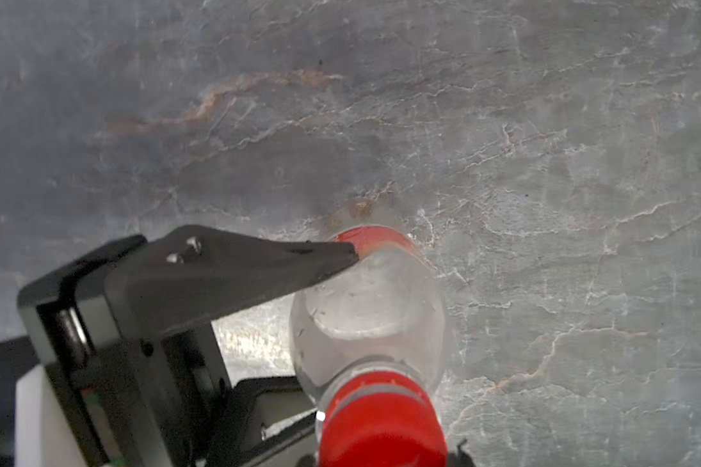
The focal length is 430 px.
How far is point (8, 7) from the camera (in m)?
0.295
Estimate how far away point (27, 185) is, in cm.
31.2
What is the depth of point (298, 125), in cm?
32.0
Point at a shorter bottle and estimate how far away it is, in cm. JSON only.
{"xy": [371, 389], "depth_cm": 9.8}
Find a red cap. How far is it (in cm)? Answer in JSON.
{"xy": [384, 440], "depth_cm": 8.7}
